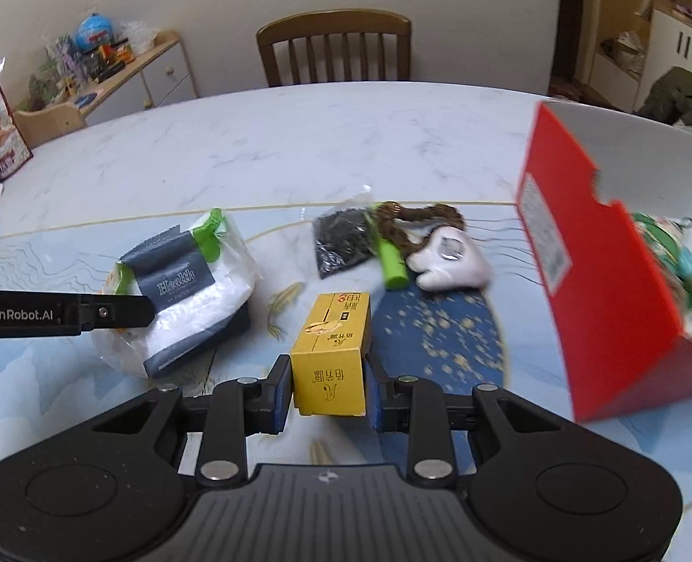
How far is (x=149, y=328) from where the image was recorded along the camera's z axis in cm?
19.0

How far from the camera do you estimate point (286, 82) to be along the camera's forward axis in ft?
3.36

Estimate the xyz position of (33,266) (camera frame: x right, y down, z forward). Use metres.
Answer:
(-0.373, -0.016, 0.316)

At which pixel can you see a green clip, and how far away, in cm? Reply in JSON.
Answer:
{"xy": [391, 265], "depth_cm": 25.6}

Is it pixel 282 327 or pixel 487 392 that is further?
pixel 282 327

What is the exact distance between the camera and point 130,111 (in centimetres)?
73.6

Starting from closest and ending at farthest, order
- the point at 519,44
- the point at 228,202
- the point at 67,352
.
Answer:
the point at 67,352 → the point at 228,202 → the point at 519,44

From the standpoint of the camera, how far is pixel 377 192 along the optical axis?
0.33 metres

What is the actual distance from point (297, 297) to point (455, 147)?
250mm

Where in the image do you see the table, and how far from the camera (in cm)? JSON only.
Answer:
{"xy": [282, 146], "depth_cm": 39.9}

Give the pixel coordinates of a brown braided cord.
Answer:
(421, 219)

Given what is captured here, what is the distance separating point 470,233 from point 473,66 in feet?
3.50

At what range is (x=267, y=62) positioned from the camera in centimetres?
92.5

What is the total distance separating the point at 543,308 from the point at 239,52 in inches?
47.50

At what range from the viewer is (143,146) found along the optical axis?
1.484ft

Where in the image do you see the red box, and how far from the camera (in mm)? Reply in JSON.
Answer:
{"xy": [608, 282], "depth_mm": 163}

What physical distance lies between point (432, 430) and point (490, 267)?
22.3cm

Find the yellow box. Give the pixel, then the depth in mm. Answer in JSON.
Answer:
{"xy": [331, 360], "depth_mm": 130}

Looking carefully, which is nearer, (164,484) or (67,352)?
(164,484)

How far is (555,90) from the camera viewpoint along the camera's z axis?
2.19 meters

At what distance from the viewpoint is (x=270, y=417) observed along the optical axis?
9.1 cm

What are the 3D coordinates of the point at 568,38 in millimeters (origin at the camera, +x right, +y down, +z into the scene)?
(1800, -1899, 2001)
